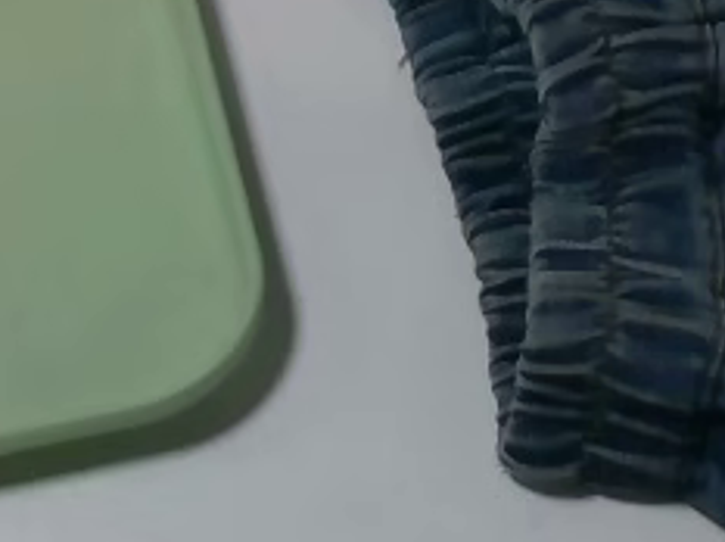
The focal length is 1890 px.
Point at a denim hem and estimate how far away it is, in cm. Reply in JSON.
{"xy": [558, 45], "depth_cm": 42.0}
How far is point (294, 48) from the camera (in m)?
0.46
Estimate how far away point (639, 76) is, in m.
0.42
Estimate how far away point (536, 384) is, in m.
0.39
